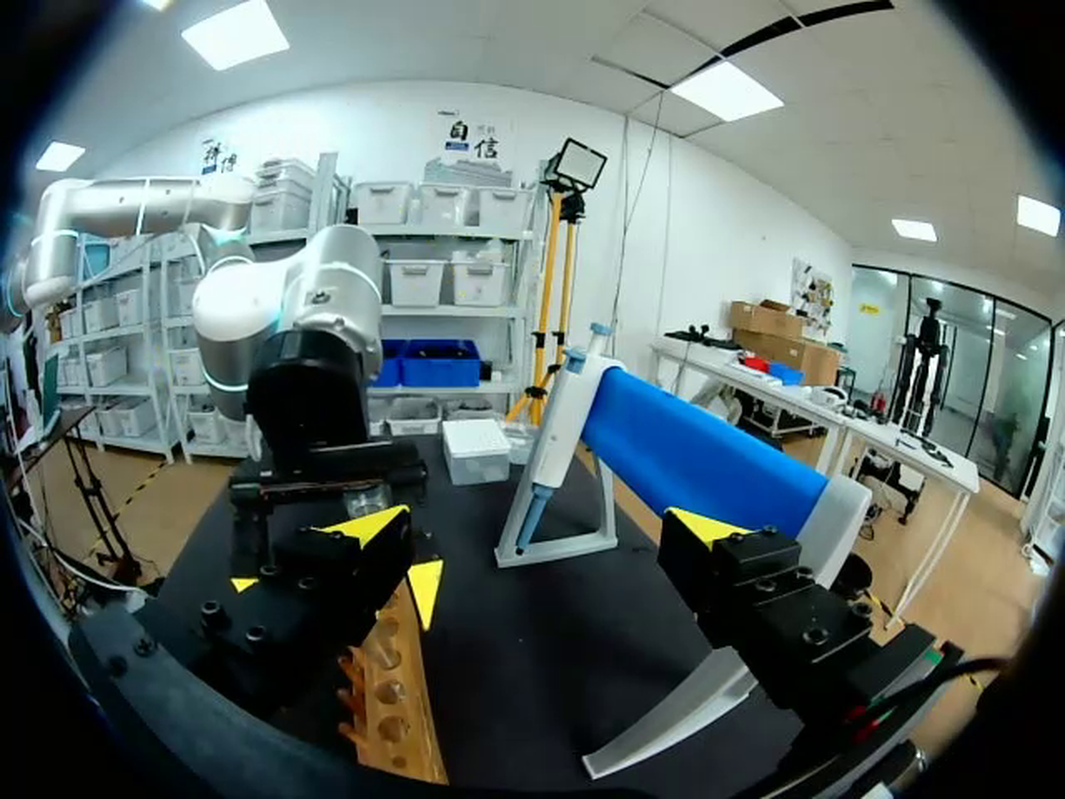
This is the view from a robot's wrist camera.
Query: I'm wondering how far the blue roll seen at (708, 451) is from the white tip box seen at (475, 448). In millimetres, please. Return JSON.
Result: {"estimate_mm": 448}
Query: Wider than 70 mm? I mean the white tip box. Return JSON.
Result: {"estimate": true}
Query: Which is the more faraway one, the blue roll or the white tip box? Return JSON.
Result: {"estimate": "white tip box"}
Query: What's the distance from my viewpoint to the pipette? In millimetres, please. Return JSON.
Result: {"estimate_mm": 291}
